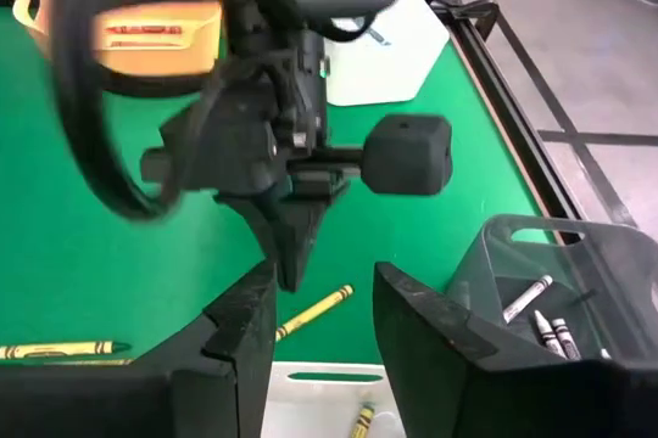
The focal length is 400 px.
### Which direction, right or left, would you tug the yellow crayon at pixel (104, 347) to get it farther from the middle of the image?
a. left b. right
a

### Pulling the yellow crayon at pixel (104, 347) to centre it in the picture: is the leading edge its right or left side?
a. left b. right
b

